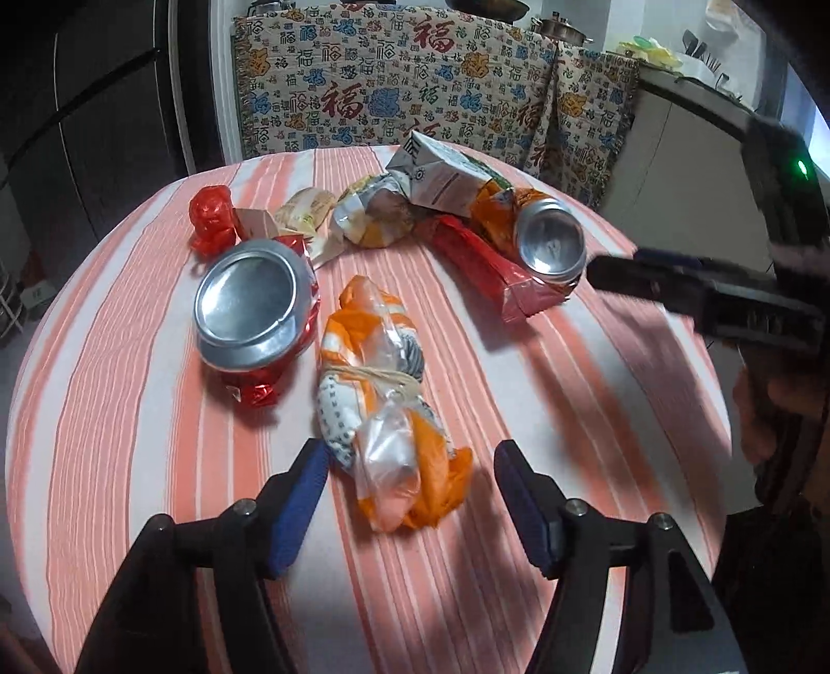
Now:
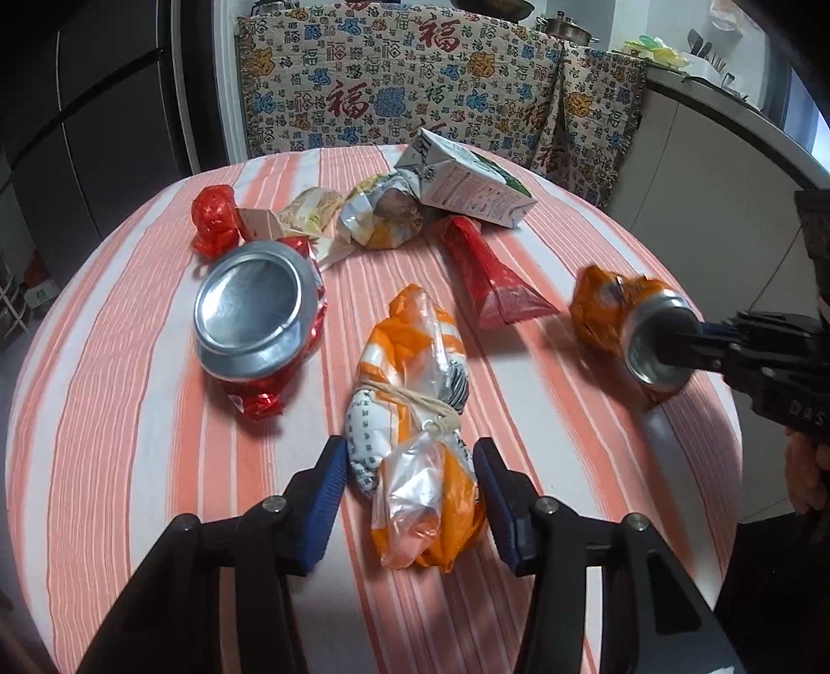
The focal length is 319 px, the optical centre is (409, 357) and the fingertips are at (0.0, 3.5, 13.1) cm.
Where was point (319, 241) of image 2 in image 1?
[313, 240]
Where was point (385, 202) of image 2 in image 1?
[376, 202]
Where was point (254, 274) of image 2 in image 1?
[251, 271]
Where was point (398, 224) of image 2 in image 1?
[389, 223]
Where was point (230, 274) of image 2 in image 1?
[228, 271]
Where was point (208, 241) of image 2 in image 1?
[205, 240]
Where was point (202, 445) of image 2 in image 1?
[200, 435]
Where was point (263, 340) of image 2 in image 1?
[260, 333]
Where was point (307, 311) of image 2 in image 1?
[301, 306]
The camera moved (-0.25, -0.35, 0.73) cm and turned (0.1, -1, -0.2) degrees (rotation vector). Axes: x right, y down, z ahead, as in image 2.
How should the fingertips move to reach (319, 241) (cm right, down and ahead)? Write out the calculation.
Match in image 1: (313, 240)
Lens distortion: small
Without the rotation = (313, 240) rotated by (-0.1, 1, 0.2) degrees = (320, 241)
Parallax in x = 320 - 319 = 1 px, too small to triangulate
Depth ≈ 19.9 cm
Right of the camera ≈ -6.1 cm
Down from the camera ≈ -7.8 cm
From the fingertips = (right, down, depth) - fingertips = (-6.1, -7.8, 19.9) - (0.0, 3.5, 13.1) = (-6.1, -11.3, 6.8) cm
Would the fingertips close on that exact spot? no
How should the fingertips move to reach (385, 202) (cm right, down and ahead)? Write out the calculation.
Match in image 1: (376, 202)
Lens distortion: small
Without the rotation = (376, 202) rotated by (-0.1, 1, 0.2) degrees = (382, 203)
Parallax in x = 382 - 385 = -3 px, too small to triangulate
Depth ≈ 19.1 cm
Right of the camera ≈ -1.6 cm
Down from the camera ≈ -10.1 cm
From the fingertips = (right, down, depth) - fingertips = (-1.6, -10.1, 19.1) - (0.0, 3.5, 13.1) = (-1.6, -13.6, 6.0) cm
Would the fingertips close on that exact spot? no
